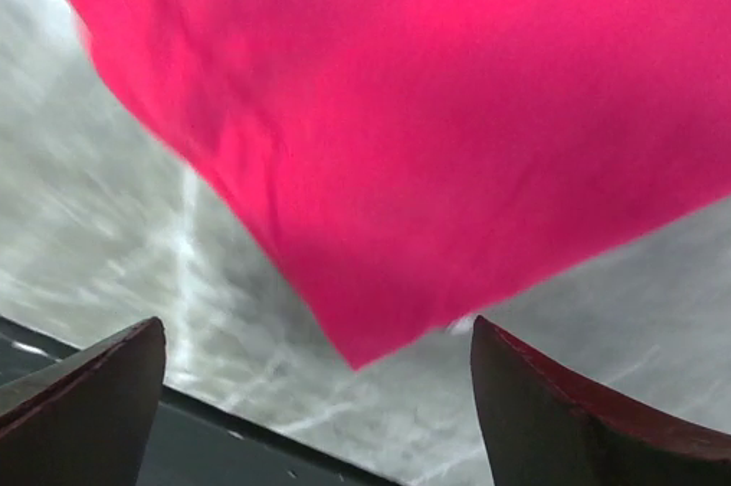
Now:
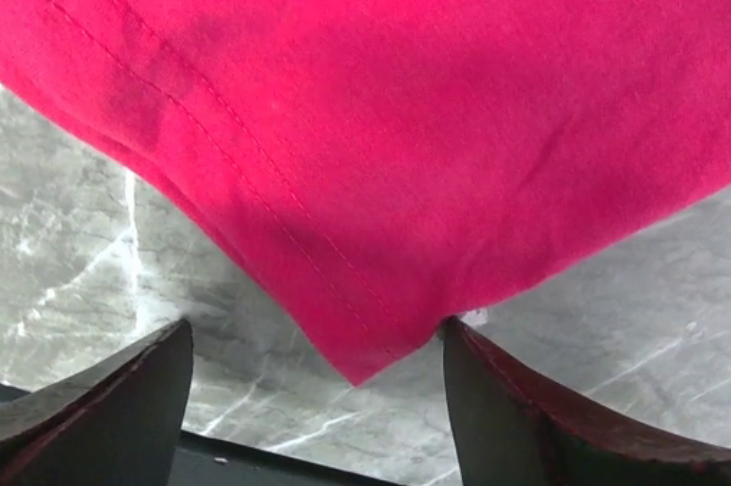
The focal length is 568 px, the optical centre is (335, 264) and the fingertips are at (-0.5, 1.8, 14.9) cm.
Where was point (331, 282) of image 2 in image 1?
[342, 281]
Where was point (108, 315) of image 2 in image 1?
[158, 291]
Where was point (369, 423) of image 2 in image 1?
[366, 414]
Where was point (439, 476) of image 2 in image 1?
[426, 474]
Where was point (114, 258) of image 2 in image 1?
[172, 244]
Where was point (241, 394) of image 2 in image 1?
[258, 374]
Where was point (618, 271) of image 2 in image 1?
[583, 294]
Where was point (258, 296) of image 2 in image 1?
[282, 289]
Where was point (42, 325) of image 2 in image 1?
[104, 294]
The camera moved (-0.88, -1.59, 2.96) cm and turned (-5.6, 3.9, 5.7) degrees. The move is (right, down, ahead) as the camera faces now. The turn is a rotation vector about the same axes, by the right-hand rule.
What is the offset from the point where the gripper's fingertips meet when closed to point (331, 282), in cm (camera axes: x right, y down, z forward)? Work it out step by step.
In image 1: (342, 281)
Lens distortion: small
Corrected for the turn = (342, 281) rotated by (5.6, -3.9, -5.7) degrees = (302, 227)
Shift in y = 227 - 282 = -55 px
Pixels from centre = 227 - 264 = -37 px
Depth = (focal length * move down - pixels from centre * move ahead) / shift = (568 * (-1.59) - (-37) * 2.96) / (-55) = (-903.12 - (-109.52)) / (-55) = -793.6 / (-55) = 14.4 cm
Right of the camera = (x - centre x) * depth / focal length = (331 - 335) * 14.4 / 568 = -0.1 cm
Down from the camera = (y - centre y) * depth / focal length = (282 - 264) * 14.4 / 568 = 0.5 cm
Offset = (right, down, depth) - fingertips = (-0.1, 0.5, 14.4) - (-0.5, 1.8, 14.9) = (0.4, -1.3, -0.5) cm
If I closed now, would that point be between the fingertips? maybe
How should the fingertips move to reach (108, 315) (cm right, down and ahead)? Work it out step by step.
In image 1: (158, 291)
Lens distortion: small
Corrected for the turn = (158, 291) rotated by (5.6, -3.9, -5.7) degrees = (116, 255)
Shift in y = 255 - 315 = -60 px
Pixels from centre = 255 - 264 = -9 px
Depth = (focal length * move down - pixels from centre * move ahead) / shift = (568 * (-1.59) - (-9) * 2.96) / (-60) = (-903.12 - (-26.64)) / (-60) = -876.48 / (-60) = 14.6 cm
Right of the camera = (x - centre x) * depth / focal length = (108 - 335) * 14.6 / 568 = -5.8 cm
Down from the camera = (y - centre y) * depth / focal length = (315 - 264) * 14.6 / 568 = 1.3 cm
Offset = (right, down, depth) - fingertips = (-5.8, 1.3, 14.6) - (-0.5, 1.8, 14.9) = (-5.3, -0.5, -0.3) cm
If I closed now, would that point be between the fingertips? no
